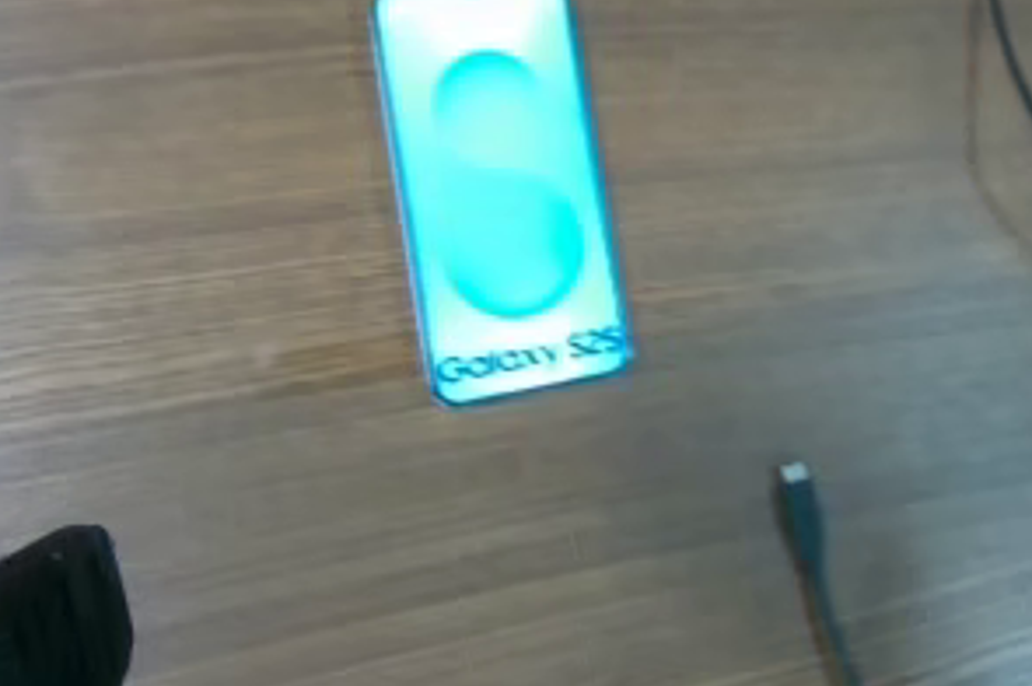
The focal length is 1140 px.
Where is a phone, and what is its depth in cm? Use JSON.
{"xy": [484, 82], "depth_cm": 39.9}
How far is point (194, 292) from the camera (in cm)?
36.2
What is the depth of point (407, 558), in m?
0.374
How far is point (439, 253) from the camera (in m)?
0.386
